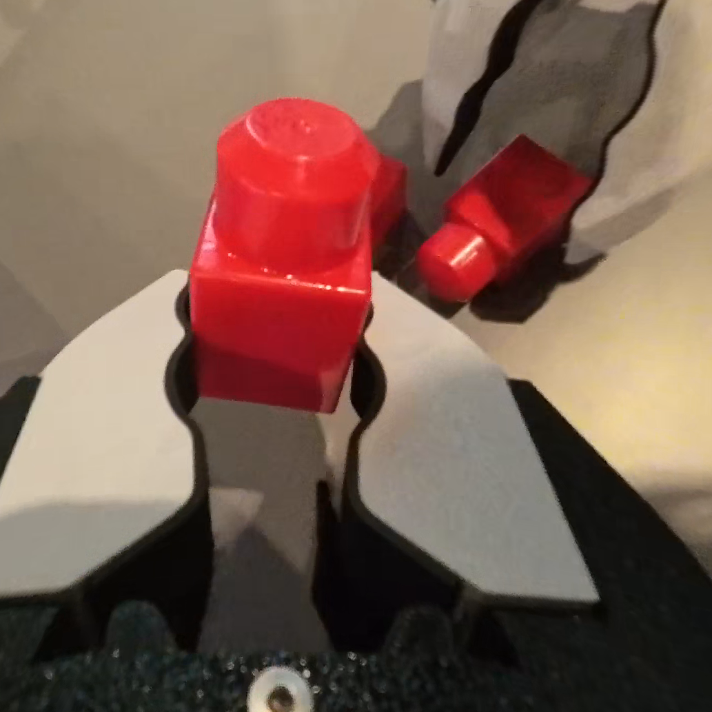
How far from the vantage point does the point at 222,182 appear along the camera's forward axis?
0.277 ft

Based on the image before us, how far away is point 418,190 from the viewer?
0.24 m

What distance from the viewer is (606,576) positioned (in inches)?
2.82

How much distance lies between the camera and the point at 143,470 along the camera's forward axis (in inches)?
2.94

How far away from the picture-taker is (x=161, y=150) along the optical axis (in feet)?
0.84

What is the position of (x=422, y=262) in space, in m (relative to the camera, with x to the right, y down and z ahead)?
(0.022, -0.036, 0.207)

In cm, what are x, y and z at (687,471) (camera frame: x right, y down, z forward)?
(10.6, 3.6, 20.5)

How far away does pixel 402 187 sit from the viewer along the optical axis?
217 millimetres

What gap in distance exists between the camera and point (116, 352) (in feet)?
0.31

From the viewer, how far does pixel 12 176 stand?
0.26 meters

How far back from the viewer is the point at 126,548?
0.07 meters

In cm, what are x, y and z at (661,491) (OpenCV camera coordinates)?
(9.7, 4.2, 20.4)
